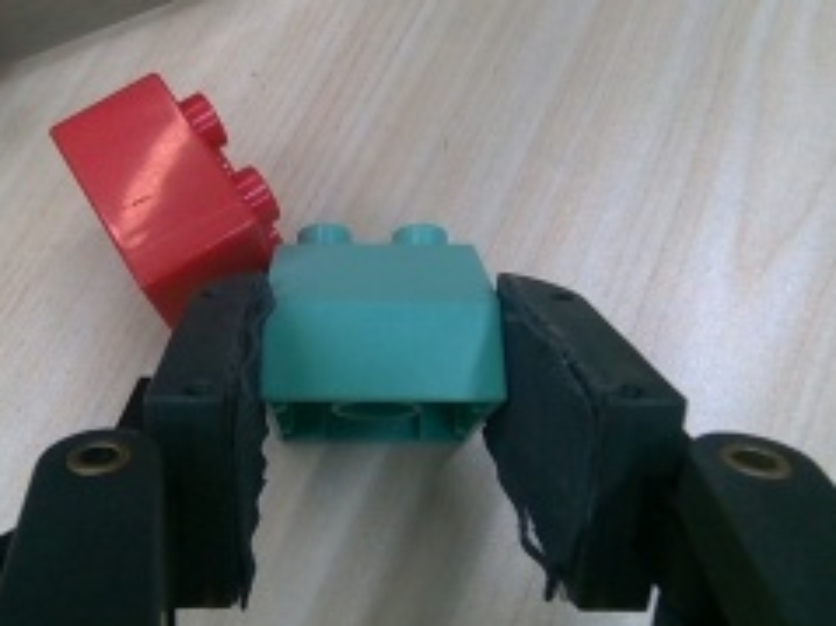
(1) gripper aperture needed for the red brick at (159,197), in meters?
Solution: 0.019 m
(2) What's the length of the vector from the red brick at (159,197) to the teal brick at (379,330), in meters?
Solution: 0.038 m
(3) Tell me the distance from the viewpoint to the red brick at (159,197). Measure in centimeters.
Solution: 10.5 cm
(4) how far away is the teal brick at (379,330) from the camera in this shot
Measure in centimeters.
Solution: 8.9 cm
